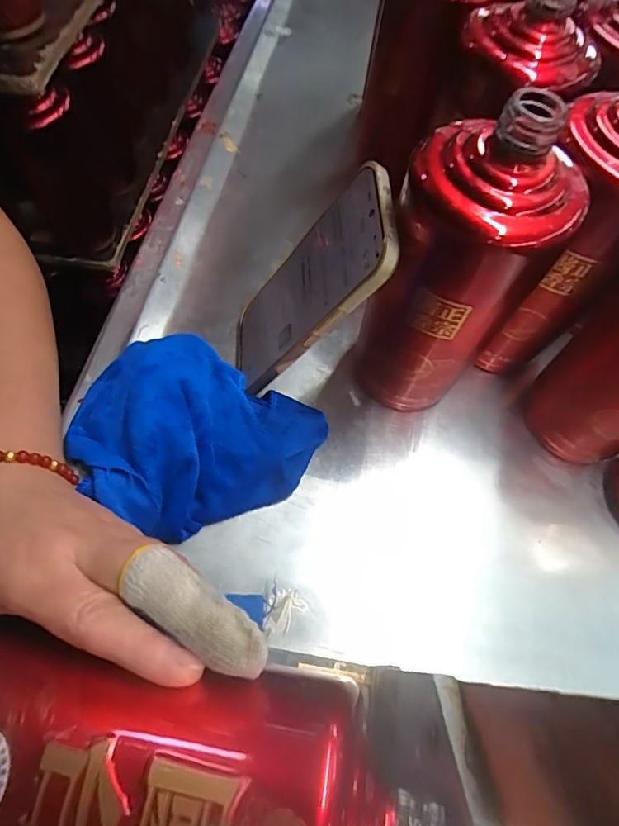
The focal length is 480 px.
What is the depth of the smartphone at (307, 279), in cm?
30.0
